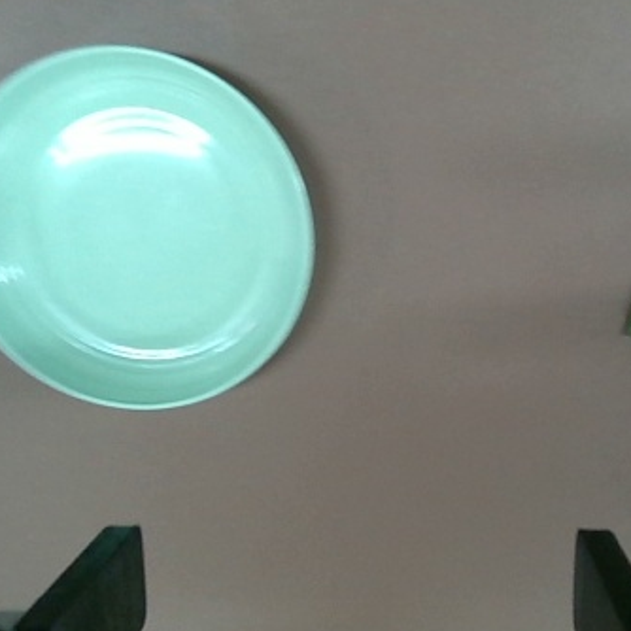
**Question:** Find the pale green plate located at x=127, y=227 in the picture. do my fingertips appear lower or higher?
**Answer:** Lower

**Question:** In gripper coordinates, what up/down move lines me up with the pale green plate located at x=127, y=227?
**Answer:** Up 7.7 centimeters

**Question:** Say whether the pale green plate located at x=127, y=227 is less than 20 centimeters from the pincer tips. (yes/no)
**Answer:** No

